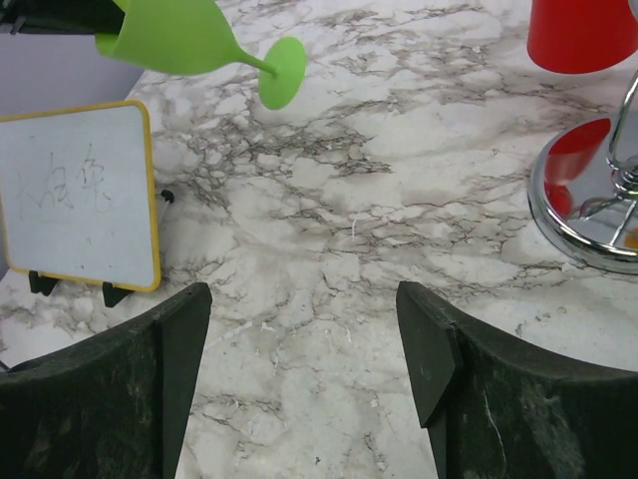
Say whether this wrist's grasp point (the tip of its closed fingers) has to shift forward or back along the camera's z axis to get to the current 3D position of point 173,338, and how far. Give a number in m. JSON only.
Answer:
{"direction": "back", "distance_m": 0.039}

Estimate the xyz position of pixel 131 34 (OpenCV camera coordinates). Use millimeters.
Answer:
(-138, -150, 281)

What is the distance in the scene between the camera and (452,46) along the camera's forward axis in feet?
1.542

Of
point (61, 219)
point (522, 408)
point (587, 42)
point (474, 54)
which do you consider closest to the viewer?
point (522, 408)

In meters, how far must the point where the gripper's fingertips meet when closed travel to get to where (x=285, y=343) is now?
0.246

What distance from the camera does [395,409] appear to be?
318mm

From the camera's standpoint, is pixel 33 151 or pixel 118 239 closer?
pixel 118 239

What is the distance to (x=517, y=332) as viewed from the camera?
0.309 m

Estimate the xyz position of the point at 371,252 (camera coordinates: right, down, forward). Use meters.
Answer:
(0.050, 0.011, 0.389)

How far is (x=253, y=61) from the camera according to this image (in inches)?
14.97

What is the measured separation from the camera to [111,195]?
449mm

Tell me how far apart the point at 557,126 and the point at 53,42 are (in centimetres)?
74.4

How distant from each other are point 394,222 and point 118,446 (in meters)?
0.341

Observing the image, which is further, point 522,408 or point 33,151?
point 33,151

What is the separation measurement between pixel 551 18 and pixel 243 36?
19.94 inches

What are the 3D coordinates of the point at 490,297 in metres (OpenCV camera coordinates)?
(0.143, 0.047, 0.329)

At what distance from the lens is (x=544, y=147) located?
0.353 metres

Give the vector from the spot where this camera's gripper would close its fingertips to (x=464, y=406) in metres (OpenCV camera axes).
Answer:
(0.038, 0.018, -0.063)

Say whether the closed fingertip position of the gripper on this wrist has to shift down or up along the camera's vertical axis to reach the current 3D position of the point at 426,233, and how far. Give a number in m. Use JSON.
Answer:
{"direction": "up", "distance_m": 0.026}

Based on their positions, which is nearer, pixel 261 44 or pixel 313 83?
pixel 313 83

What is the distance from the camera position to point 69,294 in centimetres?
53.0

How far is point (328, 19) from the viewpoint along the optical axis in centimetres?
58.7

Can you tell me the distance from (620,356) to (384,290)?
18.3 centimetres

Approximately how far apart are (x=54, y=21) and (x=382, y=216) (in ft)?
1.032

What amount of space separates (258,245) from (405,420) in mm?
236

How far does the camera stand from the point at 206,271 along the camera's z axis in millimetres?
457

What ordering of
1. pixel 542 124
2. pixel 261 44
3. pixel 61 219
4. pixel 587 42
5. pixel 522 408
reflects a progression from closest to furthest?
pixel 522 408 < pixel 587 42 < pixel 542 124 < pixel 61 219 < pixel 261 44
